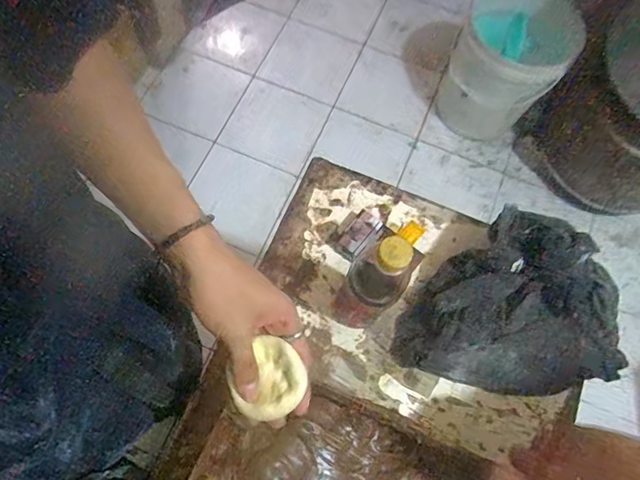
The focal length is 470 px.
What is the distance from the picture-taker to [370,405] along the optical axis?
1.597ft

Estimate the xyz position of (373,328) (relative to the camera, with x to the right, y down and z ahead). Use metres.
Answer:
(0.063, 0.105, 0.571)

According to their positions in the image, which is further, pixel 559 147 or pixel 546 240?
pixel 559 147

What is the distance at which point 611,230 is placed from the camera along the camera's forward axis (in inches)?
66.85

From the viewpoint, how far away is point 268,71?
1865mm

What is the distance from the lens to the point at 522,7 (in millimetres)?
1597

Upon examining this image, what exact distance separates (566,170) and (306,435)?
4.920 feet

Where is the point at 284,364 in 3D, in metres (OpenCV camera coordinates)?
(-0.029, 0.101, 0.382)

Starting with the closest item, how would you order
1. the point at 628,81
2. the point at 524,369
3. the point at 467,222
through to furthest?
the point at 524,369, the point at 467,222, the point at 628,81

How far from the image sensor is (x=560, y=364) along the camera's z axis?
54.8cm

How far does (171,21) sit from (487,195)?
4.432 feet

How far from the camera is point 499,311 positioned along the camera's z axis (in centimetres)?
56.2

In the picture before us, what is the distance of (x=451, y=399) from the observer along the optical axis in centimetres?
54.9

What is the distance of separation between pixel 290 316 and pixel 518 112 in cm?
148.1

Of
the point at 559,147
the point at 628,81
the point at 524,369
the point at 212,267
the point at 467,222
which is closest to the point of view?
the point at 212,267

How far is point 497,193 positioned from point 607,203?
1.156ft

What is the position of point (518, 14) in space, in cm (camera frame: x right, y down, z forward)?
(64.2, -73.4, 159.0)

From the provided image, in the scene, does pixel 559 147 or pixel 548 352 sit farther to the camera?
pixel 559 147

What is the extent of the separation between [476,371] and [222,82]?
1.549m

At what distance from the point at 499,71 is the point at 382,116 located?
0.466 m

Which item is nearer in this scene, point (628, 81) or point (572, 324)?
point (572, 324)

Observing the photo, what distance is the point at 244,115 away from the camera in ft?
5.557

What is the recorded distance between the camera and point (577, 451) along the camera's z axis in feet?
1.279
